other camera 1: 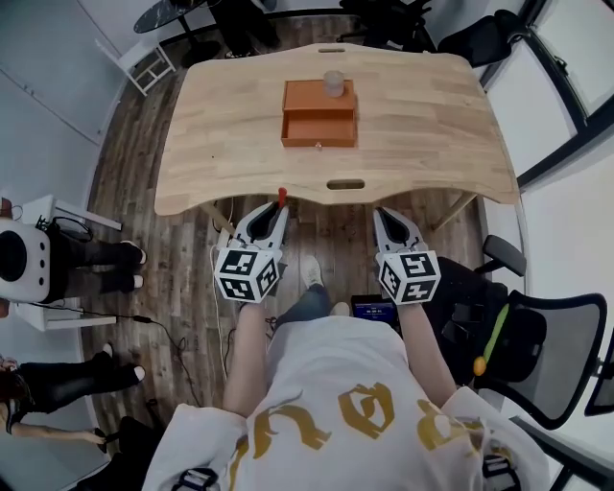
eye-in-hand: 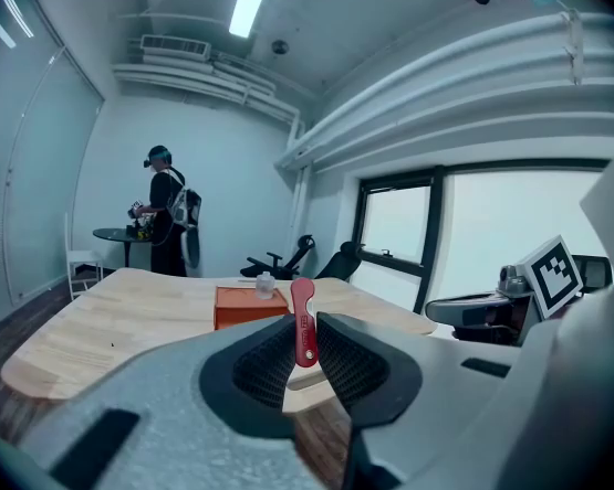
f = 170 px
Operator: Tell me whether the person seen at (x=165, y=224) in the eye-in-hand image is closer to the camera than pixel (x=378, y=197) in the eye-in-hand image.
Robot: yep
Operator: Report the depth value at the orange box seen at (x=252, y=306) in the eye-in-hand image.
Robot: about 0.50 meters
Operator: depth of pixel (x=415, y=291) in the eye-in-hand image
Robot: about 1.30 meters
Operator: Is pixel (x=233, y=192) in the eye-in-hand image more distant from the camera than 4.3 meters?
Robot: nope
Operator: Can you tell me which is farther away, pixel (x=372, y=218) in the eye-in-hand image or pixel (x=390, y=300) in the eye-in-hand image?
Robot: pixel (x=372, y=218) in the eye-in-hand image
